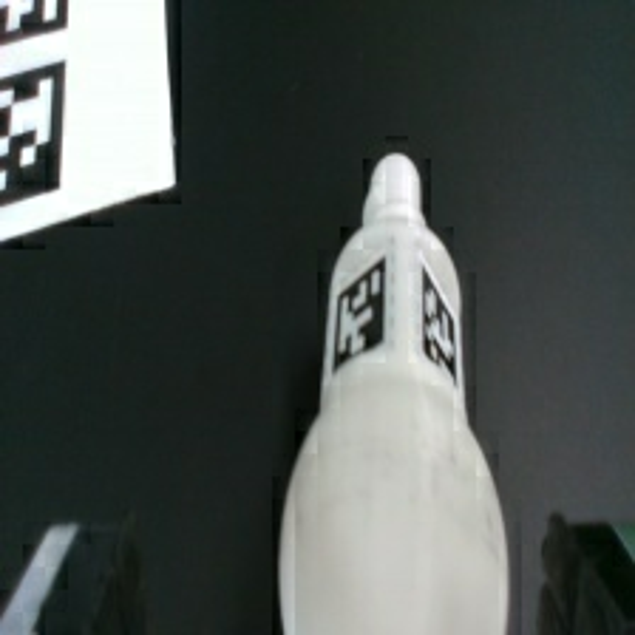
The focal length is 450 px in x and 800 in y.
What depth does the camera see the white bulb seen at 398,426 at (millimeters)?
Answer: 106
Depth to the surface at 537,77, please. In millimeters, please.
Answer: 225
Is the surface at 489,145 or the surface at 415,318 the nearer one?
Answer: surface at 415,318
which one closer to camera, the surface at 185,483 or the surface at 242,160?
Answer: surface at 185,483
Please give distance of the white bulb seen at 398,426 from the surface at 537,77. In millimeters, please.
Answer: 169
How far into the scene is the surface at 248,103, counting from the camera (millimeters)?
Answer: 218
From the viewpoint of this shot, is the surface at 548,66 under 130 millimeters away?
Answer: No.
